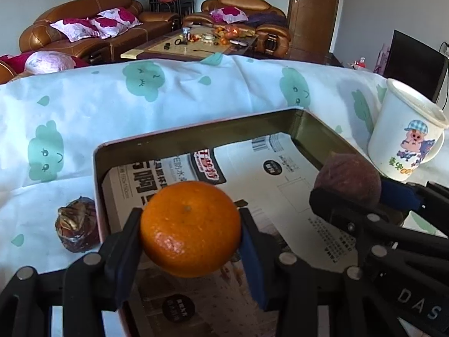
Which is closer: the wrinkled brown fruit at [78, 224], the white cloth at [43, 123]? Pretty sure it's the wrinkled brown fruit.
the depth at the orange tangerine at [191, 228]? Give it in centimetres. Close to 9.0 centimetres.
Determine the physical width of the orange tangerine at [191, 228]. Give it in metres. 0.043 metres wide.
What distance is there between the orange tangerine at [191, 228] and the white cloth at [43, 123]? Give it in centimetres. Roughly 19.8 centimetres in a straight line.
